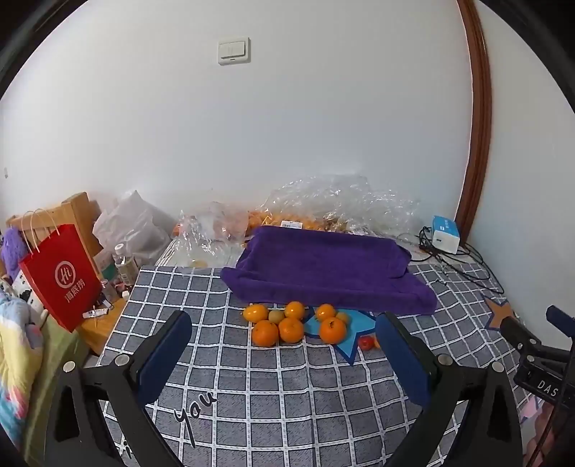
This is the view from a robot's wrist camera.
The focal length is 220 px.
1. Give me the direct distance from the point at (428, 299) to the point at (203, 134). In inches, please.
27.0
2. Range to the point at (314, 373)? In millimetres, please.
265
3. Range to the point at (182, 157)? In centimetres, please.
58.0
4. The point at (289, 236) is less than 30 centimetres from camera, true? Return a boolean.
false
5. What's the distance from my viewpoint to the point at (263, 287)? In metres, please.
0.370
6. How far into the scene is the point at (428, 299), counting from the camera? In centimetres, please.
34.0
